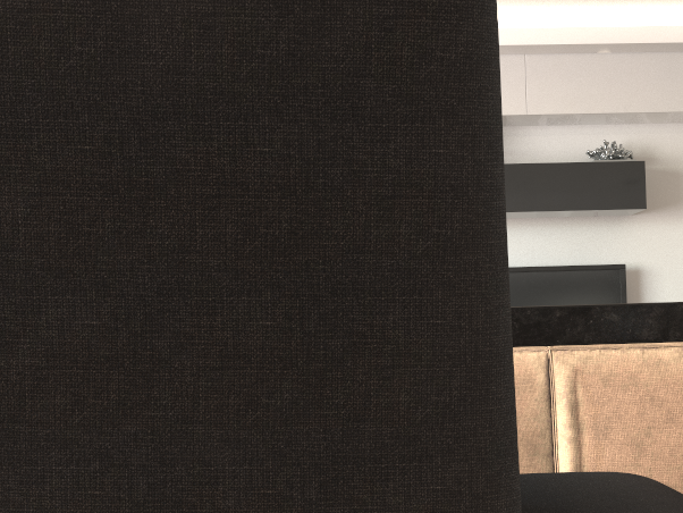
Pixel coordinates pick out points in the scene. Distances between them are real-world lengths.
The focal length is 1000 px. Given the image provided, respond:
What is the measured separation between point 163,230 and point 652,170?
6783mm

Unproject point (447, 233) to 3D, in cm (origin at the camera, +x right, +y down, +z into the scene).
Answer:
(6, -1, 56)

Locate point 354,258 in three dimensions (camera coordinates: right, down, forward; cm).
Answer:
(1, 0, 56)

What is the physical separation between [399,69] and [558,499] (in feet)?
3.25

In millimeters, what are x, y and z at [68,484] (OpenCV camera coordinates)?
(-153, 128, 566)

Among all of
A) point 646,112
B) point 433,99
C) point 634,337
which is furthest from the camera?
point 646,112

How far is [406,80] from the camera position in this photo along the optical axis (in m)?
0.55

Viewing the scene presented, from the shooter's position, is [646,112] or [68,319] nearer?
[68,319]

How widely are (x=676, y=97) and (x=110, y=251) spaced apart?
257 inches

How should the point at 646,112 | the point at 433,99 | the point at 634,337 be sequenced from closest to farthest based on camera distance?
the point at 433,99 → the point at 634,337 → the point at 646,112

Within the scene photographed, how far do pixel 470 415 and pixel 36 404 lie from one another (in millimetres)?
244

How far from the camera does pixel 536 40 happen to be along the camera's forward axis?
638 centimetres

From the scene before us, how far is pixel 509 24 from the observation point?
6511 mm

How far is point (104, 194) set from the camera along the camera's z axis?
0.55 m

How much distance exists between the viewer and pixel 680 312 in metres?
0.97

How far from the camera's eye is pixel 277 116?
547 mm

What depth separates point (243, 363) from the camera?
56cm

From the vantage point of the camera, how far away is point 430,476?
1.86 feet

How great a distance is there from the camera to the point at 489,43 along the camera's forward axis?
1.81 ft

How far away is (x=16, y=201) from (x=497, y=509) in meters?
0.32

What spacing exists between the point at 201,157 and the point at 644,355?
2708 millimetres

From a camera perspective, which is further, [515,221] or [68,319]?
[515,221]

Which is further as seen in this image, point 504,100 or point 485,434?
point 504,100
